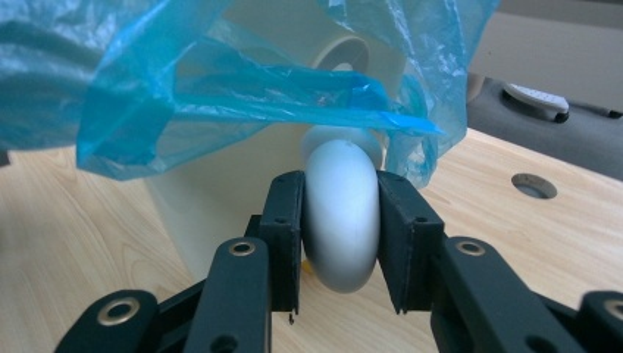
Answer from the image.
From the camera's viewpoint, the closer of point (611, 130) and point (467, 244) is point (467, 244).
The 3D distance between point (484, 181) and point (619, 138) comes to 1761 millimeters.
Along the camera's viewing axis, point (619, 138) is 1562 millimeters out.
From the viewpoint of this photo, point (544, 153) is 1478 millimeters away.
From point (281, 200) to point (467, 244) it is 46 millimeters.
